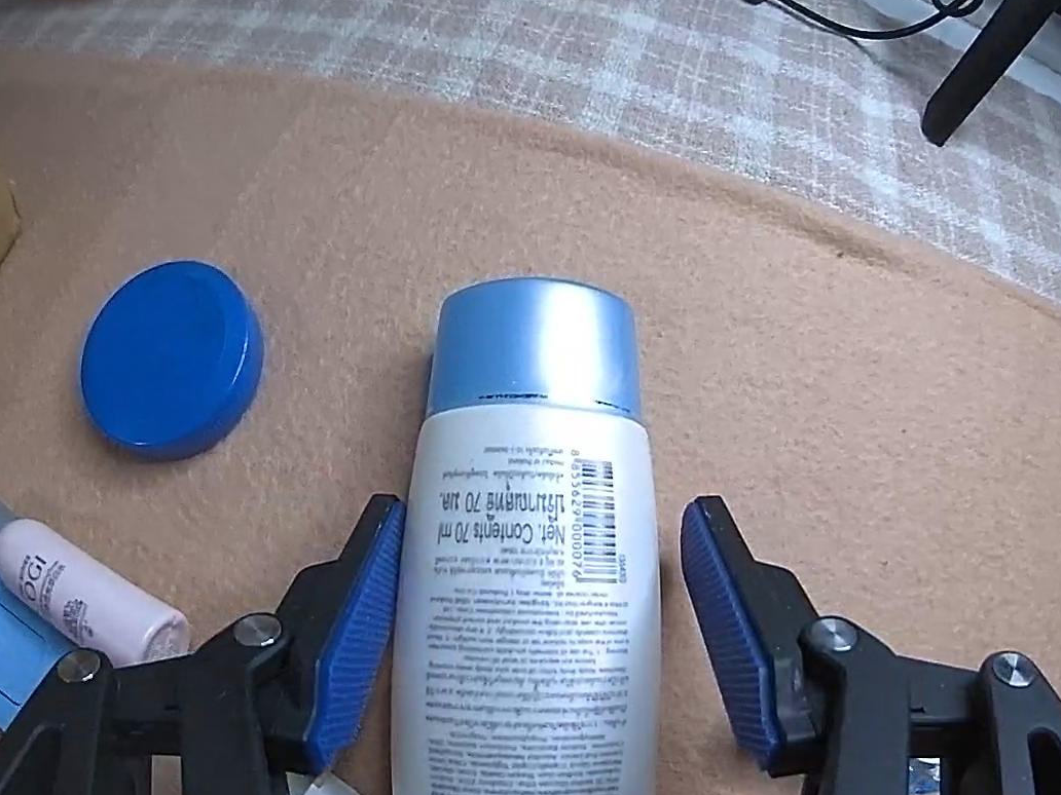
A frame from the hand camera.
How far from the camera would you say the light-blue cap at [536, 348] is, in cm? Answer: about 11.8 cm
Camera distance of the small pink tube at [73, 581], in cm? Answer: about 10.2 cm
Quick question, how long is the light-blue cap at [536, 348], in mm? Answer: about 40 mm
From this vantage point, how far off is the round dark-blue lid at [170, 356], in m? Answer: about 0.131 m
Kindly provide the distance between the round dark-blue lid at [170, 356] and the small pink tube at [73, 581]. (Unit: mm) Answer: about 58 mm
